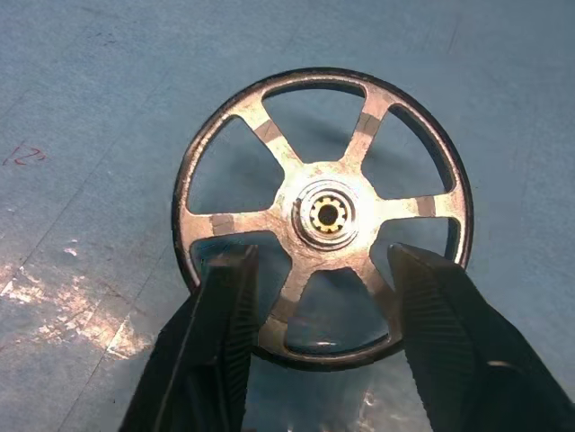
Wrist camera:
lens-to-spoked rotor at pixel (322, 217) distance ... 9.7 cm
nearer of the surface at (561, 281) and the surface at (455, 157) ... the surface at (455, 157)
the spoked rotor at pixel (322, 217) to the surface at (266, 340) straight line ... 3.7 cm
